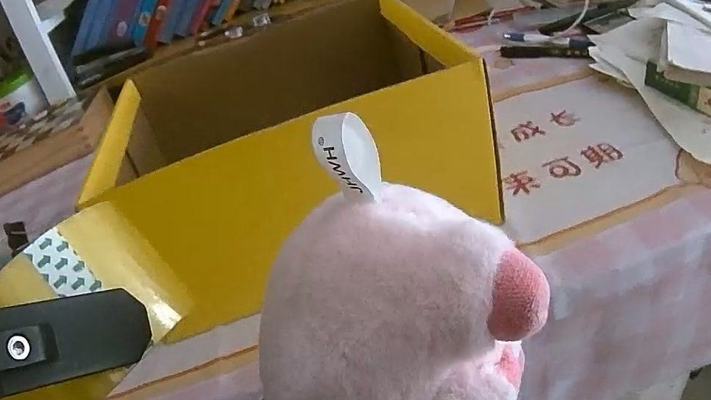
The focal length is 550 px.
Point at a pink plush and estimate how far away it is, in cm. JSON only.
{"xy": [400, 345], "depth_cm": 10.2}
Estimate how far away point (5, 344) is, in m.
0.091
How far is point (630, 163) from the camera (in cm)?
39.0
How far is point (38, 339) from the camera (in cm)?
9.9
